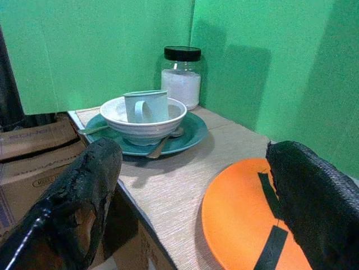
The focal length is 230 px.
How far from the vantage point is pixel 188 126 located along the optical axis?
0.475m

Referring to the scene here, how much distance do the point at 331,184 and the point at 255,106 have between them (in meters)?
0.466

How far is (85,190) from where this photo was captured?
2.59 inches

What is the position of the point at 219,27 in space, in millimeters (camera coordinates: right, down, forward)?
(103, -264, 561)

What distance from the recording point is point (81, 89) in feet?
1.861

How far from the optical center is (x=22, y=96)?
51.7cm

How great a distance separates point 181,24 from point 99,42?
23.0 cm

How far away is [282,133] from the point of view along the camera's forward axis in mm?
464

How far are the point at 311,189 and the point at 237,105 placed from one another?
498mm

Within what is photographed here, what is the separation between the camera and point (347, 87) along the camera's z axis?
354 mm

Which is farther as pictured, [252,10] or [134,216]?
[252,10]

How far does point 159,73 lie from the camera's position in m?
0.648

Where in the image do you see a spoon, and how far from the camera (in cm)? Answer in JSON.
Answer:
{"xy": [159, 147], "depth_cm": 36.1}

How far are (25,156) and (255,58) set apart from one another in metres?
0.739

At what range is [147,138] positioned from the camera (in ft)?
1.248

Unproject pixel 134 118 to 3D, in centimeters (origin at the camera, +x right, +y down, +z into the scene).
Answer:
(-7.4, -2.5, 39.1)

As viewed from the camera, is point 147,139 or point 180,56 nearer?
point 147,139

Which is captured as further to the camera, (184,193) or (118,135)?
(118,135)
